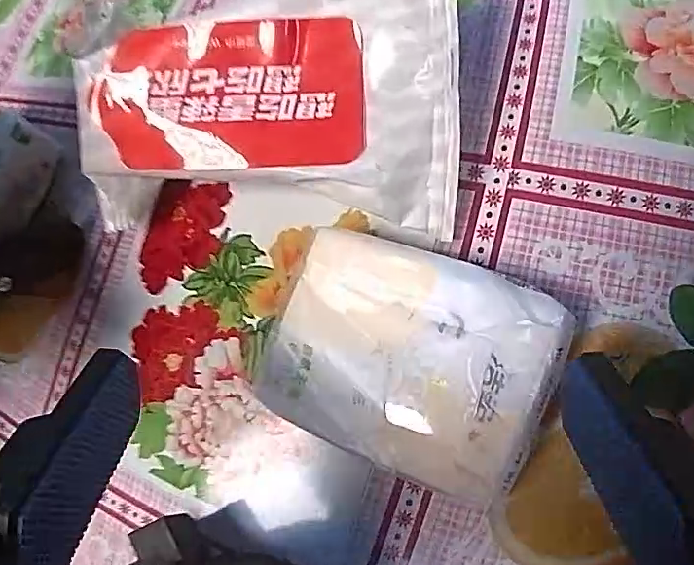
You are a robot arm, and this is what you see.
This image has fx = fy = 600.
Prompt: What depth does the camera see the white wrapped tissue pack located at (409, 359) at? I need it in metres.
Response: approximately 0.134 m

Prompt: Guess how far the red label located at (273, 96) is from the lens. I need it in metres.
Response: approximately 0.151 m

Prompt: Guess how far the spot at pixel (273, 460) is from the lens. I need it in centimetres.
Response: approximately 16.0 cm

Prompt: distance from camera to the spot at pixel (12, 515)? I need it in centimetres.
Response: approximately 7.1 cm

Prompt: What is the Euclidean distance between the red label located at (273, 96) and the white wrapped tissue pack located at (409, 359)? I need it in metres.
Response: approximately 0.076 m

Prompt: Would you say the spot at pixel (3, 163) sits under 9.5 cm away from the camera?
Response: nope

